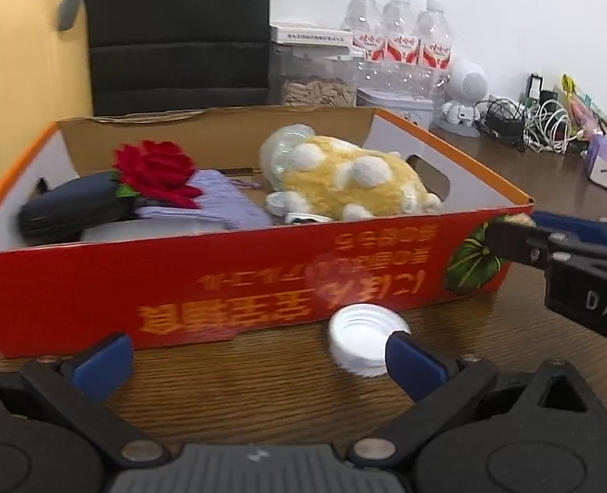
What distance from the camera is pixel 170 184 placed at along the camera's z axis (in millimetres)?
219

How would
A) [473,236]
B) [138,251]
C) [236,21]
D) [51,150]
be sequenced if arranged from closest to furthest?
[138,251]
[473,236]
[51,150]
[236,21]

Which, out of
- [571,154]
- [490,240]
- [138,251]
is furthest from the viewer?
[571,154]

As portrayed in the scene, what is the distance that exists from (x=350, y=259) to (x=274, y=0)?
521mm

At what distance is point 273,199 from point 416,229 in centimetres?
15.8

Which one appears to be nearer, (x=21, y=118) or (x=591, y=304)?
(x=591, y=304)

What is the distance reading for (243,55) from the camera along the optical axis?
469 mm

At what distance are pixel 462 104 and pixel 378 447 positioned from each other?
707 millimetres

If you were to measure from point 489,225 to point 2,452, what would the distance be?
20.7cm

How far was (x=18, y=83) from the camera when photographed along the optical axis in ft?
0.961

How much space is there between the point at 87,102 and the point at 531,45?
81.9 cm

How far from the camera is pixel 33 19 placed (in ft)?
0.888

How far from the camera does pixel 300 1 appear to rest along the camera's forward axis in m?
0.544

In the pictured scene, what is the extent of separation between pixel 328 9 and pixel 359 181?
0.474 meters

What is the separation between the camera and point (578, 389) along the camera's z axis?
2.90 inches

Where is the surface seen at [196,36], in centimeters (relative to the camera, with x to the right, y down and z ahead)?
(-13.2, -27.0, 44.5)

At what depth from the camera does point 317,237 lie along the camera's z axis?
17.9 cm

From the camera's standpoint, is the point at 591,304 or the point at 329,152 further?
the point at 329,152

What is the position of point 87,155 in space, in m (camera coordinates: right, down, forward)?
(-0.203, -0.086, 0.330)

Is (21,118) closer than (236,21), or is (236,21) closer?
(21,118)

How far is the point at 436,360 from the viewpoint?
108 millimetres

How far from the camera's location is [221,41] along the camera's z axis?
455mm

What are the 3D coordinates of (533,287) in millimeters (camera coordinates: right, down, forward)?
(182, 32, 274)
